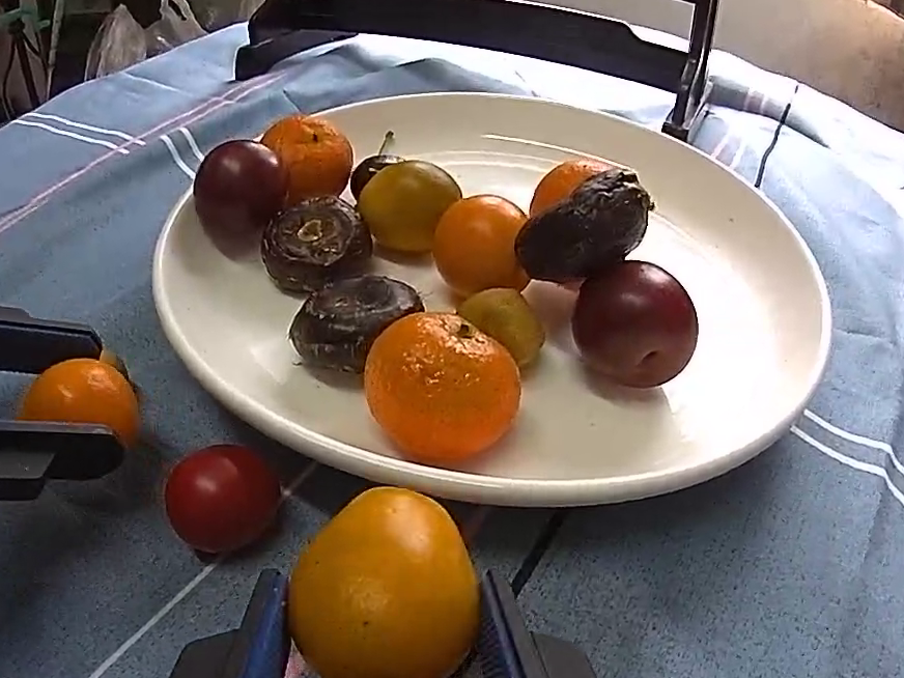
The white plate at (x=745, y=260) stays put; to reach it, must the red fruit at (x=222, y=496) move farther from the camera or closer to it? -> farther
Which side of the image would the white plate at (x=745, y=260) move toward on its way to the yellow-orange fruit at (x=385, y=595), the left or the right? -> left
The yellow-orange fruit at (x=385, y=595) is where the red fruit at (x=222, y=496) needs to go. Does it have to move closer to the camera or farther from the camera? -> closer
